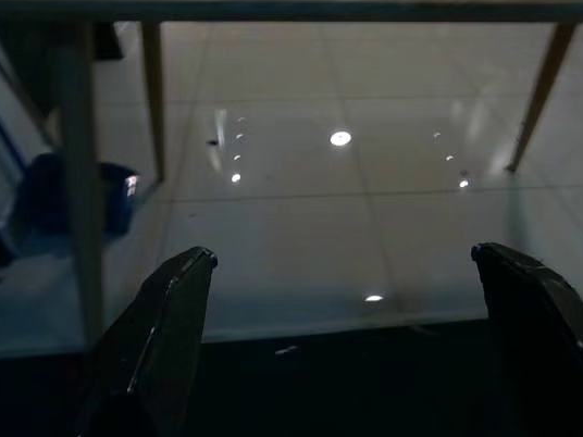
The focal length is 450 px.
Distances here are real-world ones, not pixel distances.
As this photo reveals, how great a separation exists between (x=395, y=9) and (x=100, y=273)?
0.61m

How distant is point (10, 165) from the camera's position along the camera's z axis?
108.5cm

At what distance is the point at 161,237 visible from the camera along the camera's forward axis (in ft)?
3.74

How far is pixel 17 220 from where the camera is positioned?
1.10m

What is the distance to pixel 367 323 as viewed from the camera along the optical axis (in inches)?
37.36

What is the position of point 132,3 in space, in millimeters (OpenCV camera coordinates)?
(-155, -210, 432)

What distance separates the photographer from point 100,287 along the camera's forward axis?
764 millimetres

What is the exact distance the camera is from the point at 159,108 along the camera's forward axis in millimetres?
1078

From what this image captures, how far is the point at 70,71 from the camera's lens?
0.54 metres

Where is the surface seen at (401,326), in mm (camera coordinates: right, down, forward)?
(236, 230, 939)

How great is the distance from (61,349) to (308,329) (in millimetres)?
499

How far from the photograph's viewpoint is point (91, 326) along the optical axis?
0.79 metres

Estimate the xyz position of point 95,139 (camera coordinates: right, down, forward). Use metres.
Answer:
(-0.264, -0.107, 0.606)

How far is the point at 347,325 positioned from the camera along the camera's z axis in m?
0.95

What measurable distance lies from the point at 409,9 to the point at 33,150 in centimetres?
108.7

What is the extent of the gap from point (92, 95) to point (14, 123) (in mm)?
672
